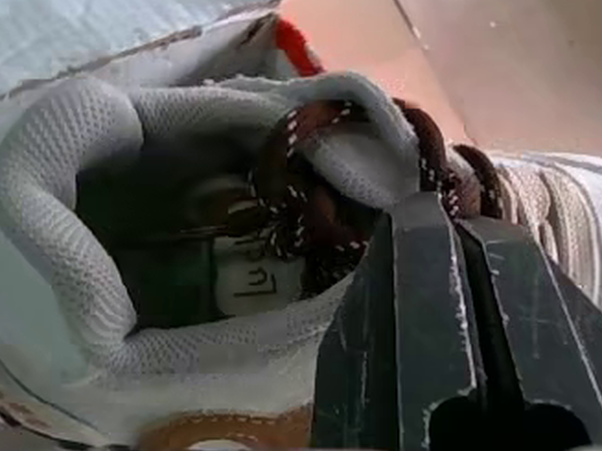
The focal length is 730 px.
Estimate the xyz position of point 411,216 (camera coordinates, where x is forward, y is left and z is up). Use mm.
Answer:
(86, -13, 1)

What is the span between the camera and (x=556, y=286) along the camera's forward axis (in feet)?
0.241

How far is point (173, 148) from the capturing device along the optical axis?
12.3 cm

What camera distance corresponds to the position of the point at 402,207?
8.9 centimetres

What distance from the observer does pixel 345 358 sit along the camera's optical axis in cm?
7.0

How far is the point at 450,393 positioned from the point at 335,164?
0.058m

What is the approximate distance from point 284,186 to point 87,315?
0.036 meters

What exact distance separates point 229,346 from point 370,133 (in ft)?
0.131

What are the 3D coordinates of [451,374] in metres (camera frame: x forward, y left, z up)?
(0.064, -0.013, -0.013)

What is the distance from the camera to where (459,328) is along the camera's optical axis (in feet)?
0.224

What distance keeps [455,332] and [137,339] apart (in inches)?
1.99

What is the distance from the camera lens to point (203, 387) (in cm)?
10.4

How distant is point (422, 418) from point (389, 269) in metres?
0.020

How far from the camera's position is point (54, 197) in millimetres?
104

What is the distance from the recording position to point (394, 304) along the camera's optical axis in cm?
7.2

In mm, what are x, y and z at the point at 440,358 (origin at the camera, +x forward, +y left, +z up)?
(66, -13, -12)

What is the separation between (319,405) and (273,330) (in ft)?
0.123

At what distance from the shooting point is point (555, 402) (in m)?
0.062
